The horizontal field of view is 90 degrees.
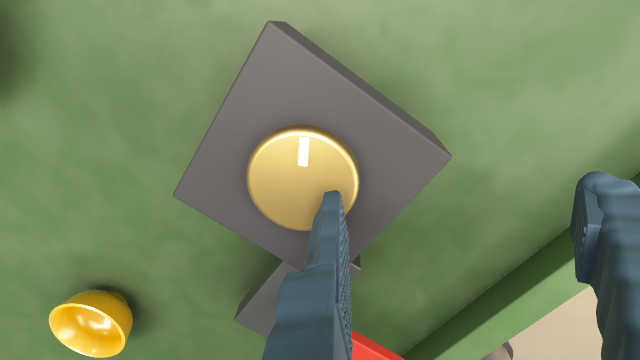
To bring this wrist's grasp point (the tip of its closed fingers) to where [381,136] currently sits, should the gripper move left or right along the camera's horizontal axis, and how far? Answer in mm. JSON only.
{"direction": "right", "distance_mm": 20}

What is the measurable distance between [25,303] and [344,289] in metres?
0.453

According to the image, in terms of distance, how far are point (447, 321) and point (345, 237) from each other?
23.9cm

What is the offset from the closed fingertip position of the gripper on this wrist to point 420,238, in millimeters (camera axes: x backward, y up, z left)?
(-104, -34, -79)

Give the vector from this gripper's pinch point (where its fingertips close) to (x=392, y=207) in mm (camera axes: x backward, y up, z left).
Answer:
(-7, 4, -31)

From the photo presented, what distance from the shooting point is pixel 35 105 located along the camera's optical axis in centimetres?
27.7

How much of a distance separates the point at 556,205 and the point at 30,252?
1.729 ft

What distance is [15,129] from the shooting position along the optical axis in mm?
288

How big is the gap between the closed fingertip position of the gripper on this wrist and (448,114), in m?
0.124

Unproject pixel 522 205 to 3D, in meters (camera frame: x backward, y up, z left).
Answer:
(-0.284, -0.022, -0.178)

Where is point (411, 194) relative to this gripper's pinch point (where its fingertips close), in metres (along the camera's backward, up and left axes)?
(-0.002, 0.012, -0.042)

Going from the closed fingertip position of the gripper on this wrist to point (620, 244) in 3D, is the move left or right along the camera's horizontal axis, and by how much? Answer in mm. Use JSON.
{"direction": "right", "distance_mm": 92}

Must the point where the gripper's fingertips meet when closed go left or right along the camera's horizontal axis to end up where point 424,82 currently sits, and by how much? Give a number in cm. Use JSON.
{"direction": "right", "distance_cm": 6.4}

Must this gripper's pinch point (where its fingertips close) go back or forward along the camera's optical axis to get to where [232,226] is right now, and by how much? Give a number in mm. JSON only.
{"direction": "forward", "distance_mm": 22}

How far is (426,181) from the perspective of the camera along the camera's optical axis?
7.85 inches

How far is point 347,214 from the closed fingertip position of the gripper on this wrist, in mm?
12

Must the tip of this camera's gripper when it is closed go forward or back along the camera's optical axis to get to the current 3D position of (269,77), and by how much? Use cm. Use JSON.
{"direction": "back", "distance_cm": 2.2}

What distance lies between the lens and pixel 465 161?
0.887ft

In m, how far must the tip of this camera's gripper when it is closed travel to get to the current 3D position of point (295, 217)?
0.032

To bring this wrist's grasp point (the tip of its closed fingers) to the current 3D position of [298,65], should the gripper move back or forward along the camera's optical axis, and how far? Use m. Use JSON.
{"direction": "back", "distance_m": 0.026}
